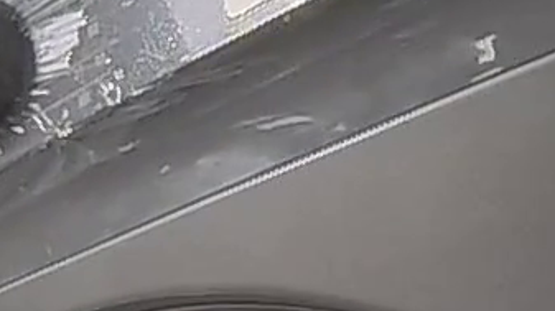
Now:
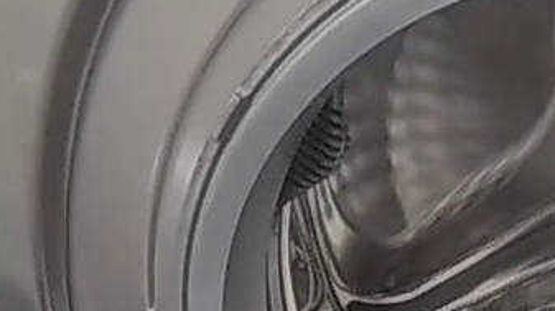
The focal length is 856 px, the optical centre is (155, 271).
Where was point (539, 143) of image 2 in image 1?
out of view
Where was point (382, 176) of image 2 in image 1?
out of view
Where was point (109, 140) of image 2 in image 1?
out of view
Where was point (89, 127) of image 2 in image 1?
out of view
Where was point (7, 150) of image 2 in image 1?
out of view
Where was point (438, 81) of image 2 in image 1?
out of view
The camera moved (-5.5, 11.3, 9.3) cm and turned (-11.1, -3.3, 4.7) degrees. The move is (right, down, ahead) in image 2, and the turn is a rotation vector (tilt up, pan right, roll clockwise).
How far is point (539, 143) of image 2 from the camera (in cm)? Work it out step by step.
In image 1: out of view, so can't triangulate
Depth ≈ 50.3 cm
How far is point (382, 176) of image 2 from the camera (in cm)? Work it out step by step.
In image 1: out of view, so can't triangulate
Depth ≈ 59.3 cm
